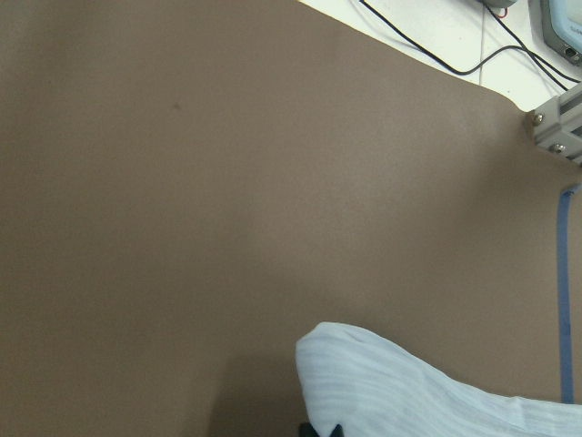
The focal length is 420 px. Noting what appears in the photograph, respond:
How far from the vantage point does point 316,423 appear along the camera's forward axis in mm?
180

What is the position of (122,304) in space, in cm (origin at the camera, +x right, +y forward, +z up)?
(-7.7, 19.3, -3.8)

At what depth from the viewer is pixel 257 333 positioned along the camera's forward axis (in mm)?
209

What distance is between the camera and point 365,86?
28.9 cm

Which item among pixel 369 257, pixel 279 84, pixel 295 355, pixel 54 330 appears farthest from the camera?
pixel 279 84

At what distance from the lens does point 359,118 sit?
27.8 centimetres

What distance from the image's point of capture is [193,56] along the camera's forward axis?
0.822ft

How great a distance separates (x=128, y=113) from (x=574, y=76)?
596 millimetres

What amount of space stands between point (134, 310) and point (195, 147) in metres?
0.092

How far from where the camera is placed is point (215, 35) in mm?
261

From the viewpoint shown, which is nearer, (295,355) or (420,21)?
(295,355)

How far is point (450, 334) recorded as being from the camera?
246 mm

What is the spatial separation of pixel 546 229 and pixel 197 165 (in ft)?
0.805

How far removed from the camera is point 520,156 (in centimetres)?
31.8

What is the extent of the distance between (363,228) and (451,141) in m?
0.105

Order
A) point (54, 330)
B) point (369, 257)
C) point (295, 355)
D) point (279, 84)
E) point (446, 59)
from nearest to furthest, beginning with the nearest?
point (54, 330), point (295, 355), point (369, 257), point (279, 84), point (446, 59)

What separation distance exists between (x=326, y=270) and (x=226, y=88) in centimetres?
12.2

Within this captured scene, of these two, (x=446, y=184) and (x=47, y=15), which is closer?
(x=47, y=15)

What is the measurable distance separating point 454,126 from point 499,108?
0.173ft

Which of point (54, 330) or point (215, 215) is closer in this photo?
point (54, 330)

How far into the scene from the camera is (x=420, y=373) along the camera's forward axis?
212 millimetres

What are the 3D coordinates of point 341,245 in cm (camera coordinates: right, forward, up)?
(2.9, 24.2, -1.4)

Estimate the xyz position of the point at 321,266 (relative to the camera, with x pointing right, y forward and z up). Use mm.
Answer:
(16, 233, -25)
